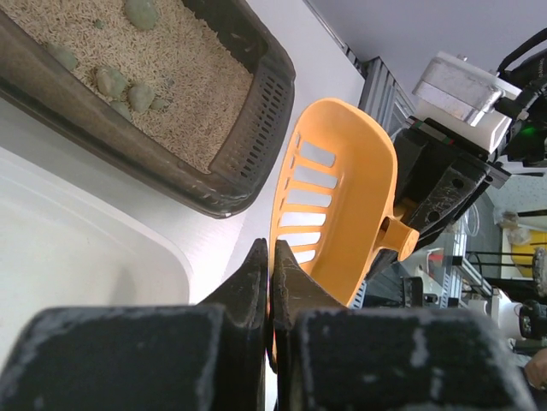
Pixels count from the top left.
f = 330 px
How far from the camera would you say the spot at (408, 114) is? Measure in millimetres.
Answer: 842 mm
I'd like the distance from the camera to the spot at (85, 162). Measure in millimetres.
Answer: 340 mm
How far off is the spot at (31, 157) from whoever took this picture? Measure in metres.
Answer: 0.310 m
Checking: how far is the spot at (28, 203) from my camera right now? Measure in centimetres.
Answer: 29.6 cm
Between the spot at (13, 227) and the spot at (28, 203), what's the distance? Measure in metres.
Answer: 0.024 m
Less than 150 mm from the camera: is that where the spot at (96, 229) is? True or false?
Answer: false
